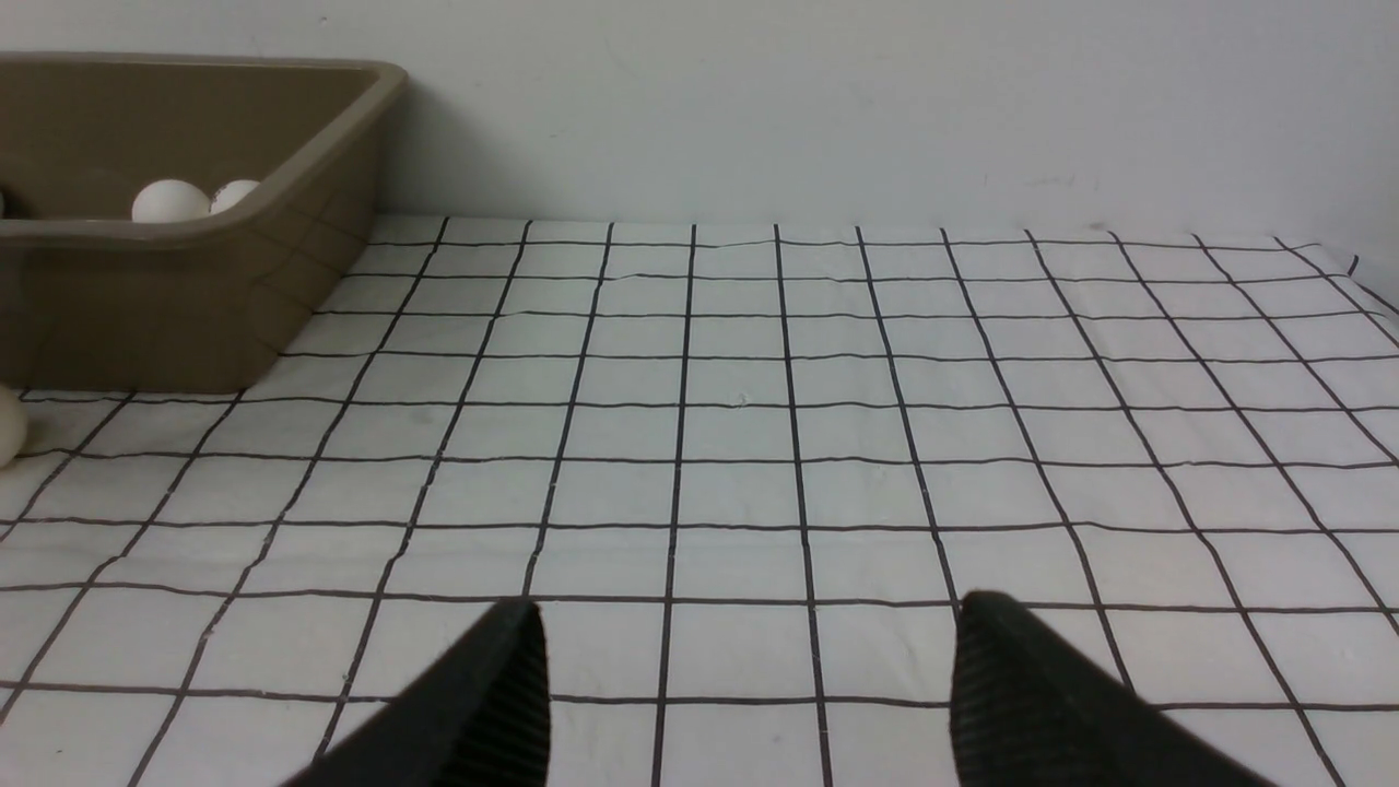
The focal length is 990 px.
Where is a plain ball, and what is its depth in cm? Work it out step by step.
Position in the image: (12, 411)
Edge pixels: (13, 392), (13, 458)
Size in the image = 458 - 392 = 66 px
Real size ≈ 2.6 cm
Depth = focal length · real size / size in the image = 990 · 2.6 / 66 = 39.0 cm
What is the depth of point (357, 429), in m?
0.42
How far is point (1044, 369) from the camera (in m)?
0.46
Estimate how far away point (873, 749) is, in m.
0.29
